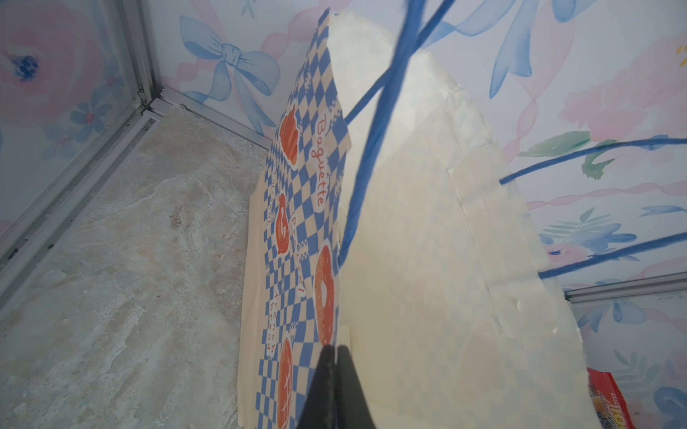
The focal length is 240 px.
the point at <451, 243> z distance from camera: 26.6 cm
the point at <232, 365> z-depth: 29.3 cm
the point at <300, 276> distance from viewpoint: 13.4 cm
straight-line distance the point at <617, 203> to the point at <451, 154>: 41.2 cm
